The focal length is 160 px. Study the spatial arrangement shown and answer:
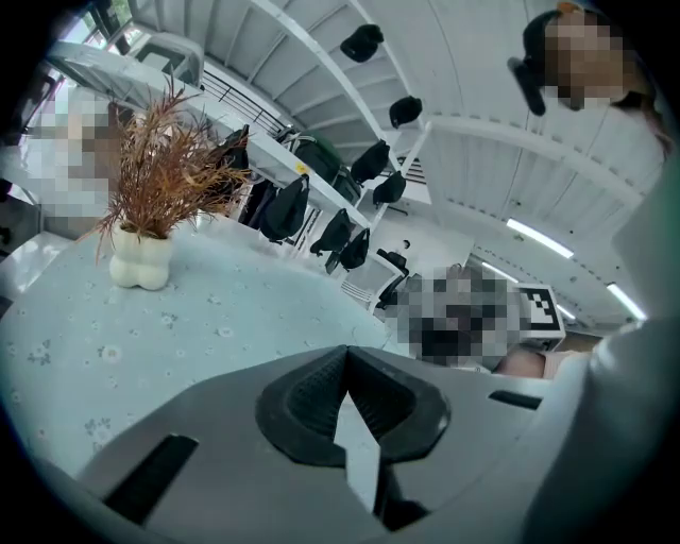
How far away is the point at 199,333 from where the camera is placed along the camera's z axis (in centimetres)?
15.7

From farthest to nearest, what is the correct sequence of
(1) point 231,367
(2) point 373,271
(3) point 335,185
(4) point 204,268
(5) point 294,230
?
(2) point 373,271 > (3) point 335,185 > (5) point 294,230 > (4) point 204,268 > (1) point 231,367

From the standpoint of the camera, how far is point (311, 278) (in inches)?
26.13

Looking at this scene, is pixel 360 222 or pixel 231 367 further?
pixel 360 222

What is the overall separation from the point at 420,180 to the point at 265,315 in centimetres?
462.6

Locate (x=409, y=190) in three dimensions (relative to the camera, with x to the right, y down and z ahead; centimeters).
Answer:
(172.4, -205.6, 370.1)

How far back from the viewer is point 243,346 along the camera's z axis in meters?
0.19

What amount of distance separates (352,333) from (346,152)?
1.21 meters

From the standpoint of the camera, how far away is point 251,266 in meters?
0.45

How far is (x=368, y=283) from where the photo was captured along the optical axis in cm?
125.8

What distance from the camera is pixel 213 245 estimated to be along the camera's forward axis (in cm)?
41.4

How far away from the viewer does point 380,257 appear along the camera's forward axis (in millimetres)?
1121

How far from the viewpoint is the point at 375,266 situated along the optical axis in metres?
1.17

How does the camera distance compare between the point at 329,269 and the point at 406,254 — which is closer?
the point at 329,269

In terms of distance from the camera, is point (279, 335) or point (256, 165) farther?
point (256, 165)

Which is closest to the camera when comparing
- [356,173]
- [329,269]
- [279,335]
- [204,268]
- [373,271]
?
[279,335]

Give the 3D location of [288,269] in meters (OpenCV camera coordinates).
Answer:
(-0.217, -0.005, 0.628)

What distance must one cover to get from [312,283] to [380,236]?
463.4 cm

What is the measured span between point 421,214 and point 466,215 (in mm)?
1436

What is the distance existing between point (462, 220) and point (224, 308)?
458.5cm

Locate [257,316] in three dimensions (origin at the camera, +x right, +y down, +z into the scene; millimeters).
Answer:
(-152, 82, 262)

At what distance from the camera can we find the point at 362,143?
83.6 cm

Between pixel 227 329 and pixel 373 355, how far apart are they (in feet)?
0.69
